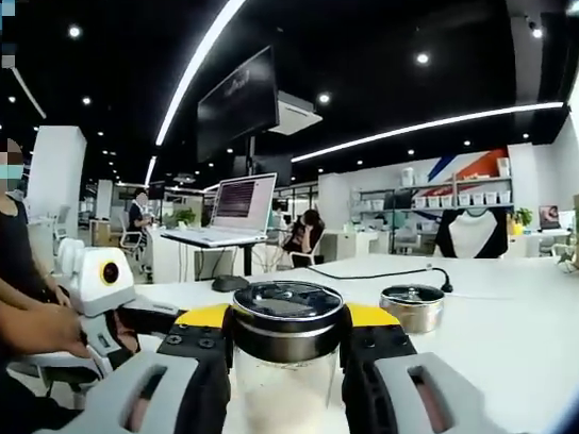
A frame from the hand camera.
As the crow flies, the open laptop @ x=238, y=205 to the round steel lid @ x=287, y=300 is 0.8m.
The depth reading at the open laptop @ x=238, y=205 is 0.9m.
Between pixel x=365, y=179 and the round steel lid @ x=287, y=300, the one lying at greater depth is pixel x=365, y=179.
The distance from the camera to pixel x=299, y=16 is 1.7m.
